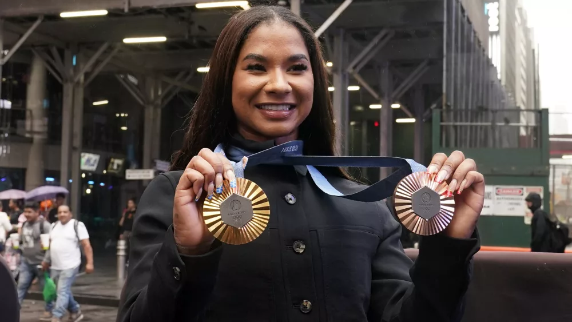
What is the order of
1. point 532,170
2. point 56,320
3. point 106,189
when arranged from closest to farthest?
point 56,320
point 532,170
point 106,189

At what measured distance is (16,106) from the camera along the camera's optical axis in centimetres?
1469

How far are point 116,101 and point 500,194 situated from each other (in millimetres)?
11144

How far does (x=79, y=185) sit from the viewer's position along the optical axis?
51.0 ft

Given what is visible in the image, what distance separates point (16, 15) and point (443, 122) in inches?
292

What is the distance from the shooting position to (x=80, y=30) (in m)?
14.2

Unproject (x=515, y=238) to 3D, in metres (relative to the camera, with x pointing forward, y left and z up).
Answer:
(8.66, -2.95, -1.00)

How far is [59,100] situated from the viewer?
1541cm

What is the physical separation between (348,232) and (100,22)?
13.1 metres

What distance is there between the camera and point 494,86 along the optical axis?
10.2 meters

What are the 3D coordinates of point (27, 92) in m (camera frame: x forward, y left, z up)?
(14.94, 5.75, 1.52)

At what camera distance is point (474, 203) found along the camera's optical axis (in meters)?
1.08

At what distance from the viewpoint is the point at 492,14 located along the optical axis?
10.2 m

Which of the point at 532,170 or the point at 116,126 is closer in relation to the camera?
the point at 532,170

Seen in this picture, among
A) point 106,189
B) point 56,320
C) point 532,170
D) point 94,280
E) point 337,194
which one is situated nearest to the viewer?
point 337,194

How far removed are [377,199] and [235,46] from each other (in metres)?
0.40

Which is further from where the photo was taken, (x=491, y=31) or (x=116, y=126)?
(x=116, y=126)

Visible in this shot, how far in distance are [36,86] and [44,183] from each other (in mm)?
2214

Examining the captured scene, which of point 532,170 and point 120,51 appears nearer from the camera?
point 532,170

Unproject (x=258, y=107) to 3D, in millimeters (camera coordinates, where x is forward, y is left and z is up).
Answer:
(1288, 52, 102)

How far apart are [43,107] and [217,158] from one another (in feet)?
50.5

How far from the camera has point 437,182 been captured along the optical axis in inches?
39.8

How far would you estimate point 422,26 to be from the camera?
10.8 meters
